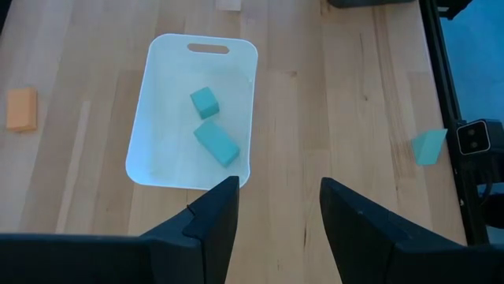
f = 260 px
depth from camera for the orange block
0.371m
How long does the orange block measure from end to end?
0.068m
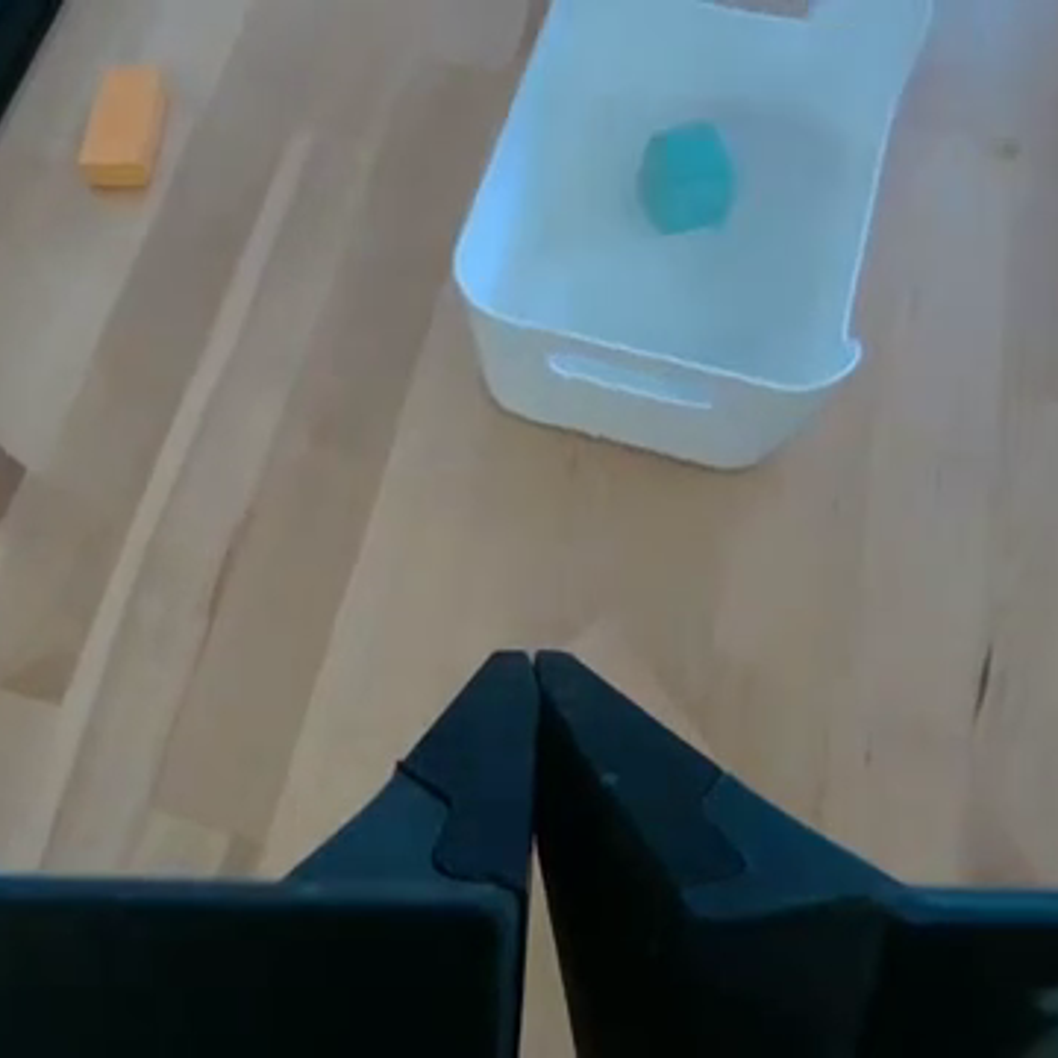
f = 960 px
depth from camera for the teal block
0.401m
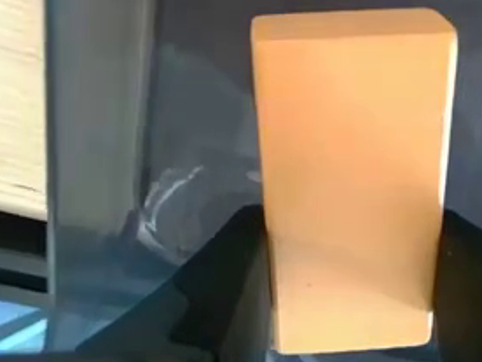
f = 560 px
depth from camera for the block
0.090m
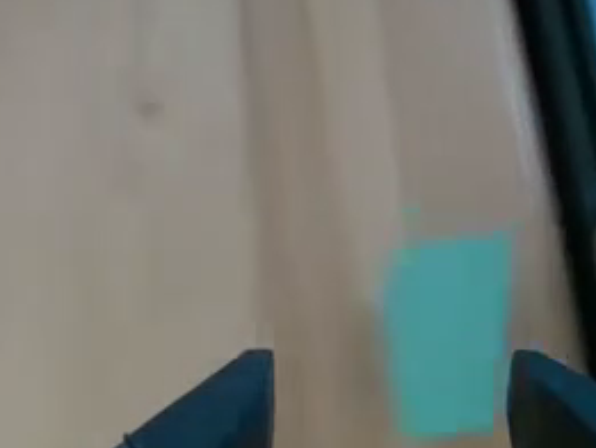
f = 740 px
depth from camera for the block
0.242m
